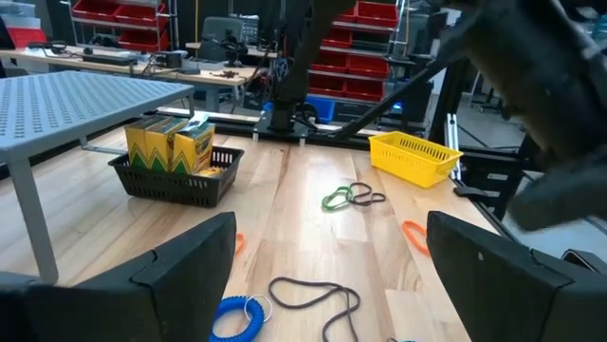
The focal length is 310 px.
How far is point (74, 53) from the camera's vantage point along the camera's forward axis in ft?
6.518

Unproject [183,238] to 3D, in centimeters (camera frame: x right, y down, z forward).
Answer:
(-3.3, 1.7, 8.2)

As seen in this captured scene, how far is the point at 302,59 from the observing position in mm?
573

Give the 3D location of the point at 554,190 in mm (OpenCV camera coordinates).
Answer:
(124, 8, 151)

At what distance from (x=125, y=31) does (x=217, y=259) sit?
4.383 meters

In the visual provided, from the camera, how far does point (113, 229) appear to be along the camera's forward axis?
35.9 centimetres

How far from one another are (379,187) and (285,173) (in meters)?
0.170

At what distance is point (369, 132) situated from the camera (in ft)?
2.572

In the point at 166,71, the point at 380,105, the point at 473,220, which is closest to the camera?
the point at 473,220

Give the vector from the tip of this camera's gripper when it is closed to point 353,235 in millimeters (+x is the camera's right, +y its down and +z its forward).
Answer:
(52, 61, 292)

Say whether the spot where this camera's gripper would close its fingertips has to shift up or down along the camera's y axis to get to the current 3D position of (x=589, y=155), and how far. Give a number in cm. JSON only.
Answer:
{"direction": "up", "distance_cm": 3.0}

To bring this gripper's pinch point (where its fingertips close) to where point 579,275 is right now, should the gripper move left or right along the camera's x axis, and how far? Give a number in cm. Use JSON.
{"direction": "right", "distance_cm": 4.6}

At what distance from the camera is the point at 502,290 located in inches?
2.82

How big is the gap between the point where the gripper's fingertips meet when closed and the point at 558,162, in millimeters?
179

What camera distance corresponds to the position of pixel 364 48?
352.9 cm

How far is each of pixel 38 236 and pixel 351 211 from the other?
1.160 feet

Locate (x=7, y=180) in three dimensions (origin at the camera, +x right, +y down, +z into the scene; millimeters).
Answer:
(-429, 9, 436)

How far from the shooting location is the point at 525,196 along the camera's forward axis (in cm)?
16.6

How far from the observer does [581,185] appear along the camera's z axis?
14.0cm

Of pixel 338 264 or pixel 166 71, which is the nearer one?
pixel 338 264

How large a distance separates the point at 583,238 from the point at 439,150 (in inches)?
86.14

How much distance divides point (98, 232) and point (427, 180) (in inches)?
19.63

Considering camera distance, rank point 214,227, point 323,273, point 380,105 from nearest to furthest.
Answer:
point 214,227
point 323,273
point 380,105

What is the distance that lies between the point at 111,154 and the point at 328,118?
1648 millimetres

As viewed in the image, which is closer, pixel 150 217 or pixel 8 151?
pixel 8 151

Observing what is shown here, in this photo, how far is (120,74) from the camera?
183.0 cm

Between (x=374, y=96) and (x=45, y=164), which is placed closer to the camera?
(x=45, y=164)
